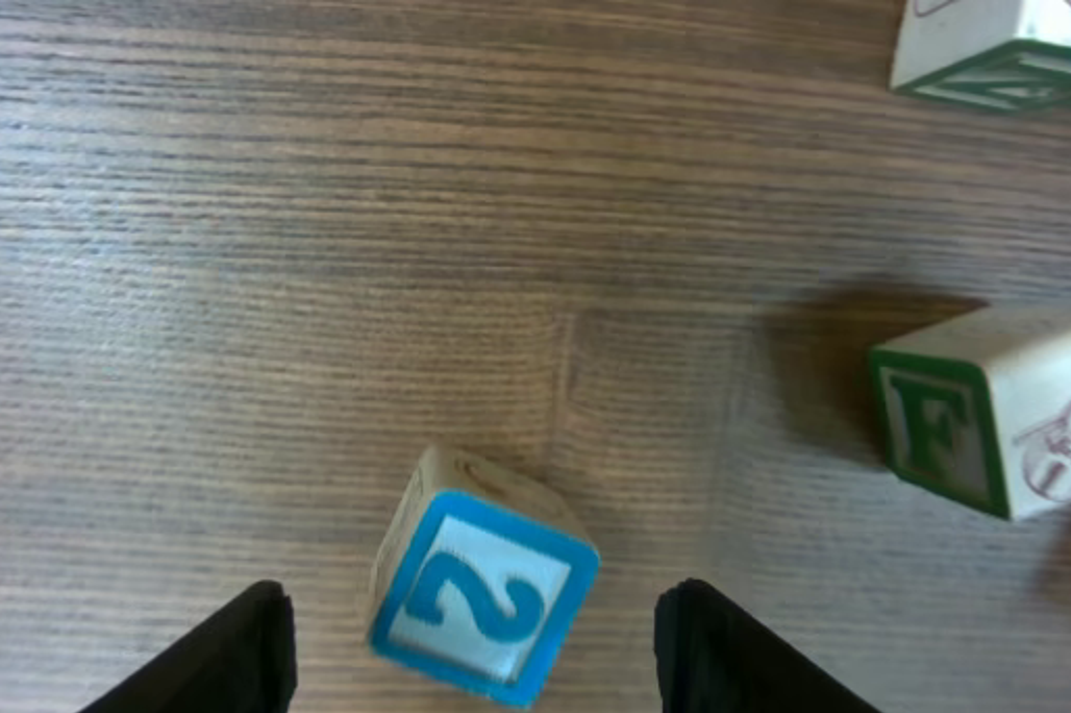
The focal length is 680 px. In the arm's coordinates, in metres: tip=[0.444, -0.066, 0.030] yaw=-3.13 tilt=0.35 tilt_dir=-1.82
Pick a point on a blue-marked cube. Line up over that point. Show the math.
Blue-marked cube: at (488, 561)
Spot straight below the gripper: (475, 587)
Offset right in the image ≈ 0.002 m
Offset up in the image ≈ 0.004 m
Image right, in the arm's axes = (cos(yaw), sin(yaw)) = (cos(-3.13), sin(-3.13)) = (-1.000, -0.012)
Image up, in the arm's axes = (-sin(yaw), cos(yaw)) = (0.012, -1.000)
Move = offset right × image right + offset up × image up = 0.002 × (-1.000, -0.012) + 0.004 × (0.012, -1.000) = (-0.002, -0.004) m
New position = tip + move = (0.444, -0.066) + (-0.002, -0.004) = (0.442, -0.070) m
Length of the move = √((-0.002)² + (-0.004)²) = 0.004 m
Lined up already (within 0.02 m)? 0.004 < 0.02, so yes
